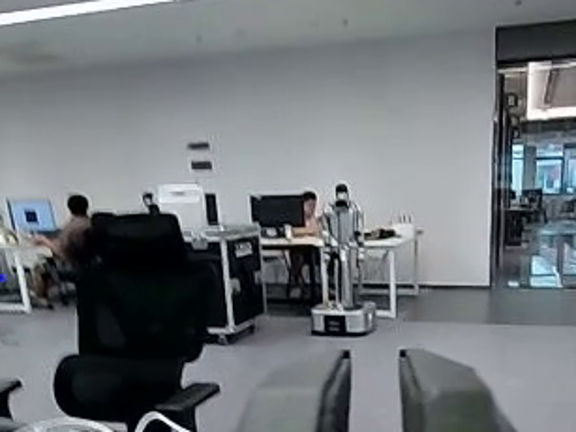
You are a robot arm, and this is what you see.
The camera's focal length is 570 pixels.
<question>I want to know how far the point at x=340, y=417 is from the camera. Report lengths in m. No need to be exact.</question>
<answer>approximately 0.07 m</answer>
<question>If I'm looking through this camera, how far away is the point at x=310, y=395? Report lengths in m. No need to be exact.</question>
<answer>approximately 0.07 m</answer>
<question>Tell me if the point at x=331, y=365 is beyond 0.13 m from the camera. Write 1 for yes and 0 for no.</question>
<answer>0</answer>
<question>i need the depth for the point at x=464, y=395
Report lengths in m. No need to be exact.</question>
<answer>approximately 0.07 m</answer>
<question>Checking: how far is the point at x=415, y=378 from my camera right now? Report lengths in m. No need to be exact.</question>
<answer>approximately 0.07 m</answer>
